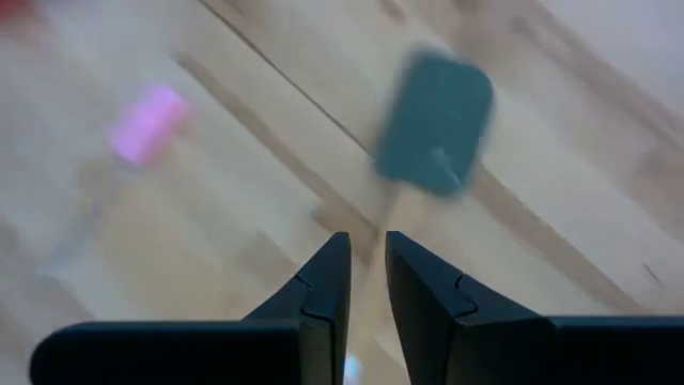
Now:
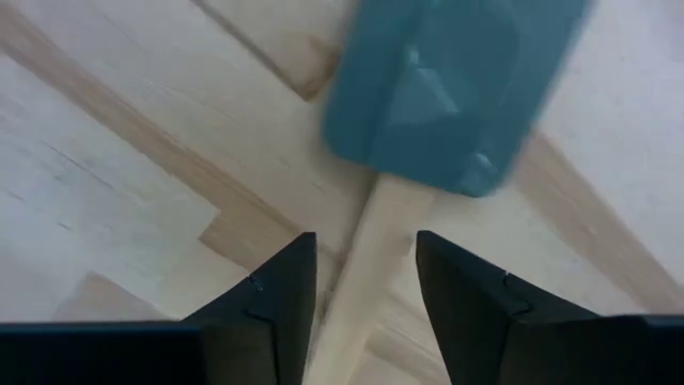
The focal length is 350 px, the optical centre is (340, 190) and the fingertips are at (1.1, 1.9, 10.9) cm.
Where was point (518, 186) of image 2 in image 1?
[478, 199]
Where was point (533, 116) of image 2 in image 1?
[476, 150]
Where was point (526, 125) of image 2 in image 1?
[472, 154]
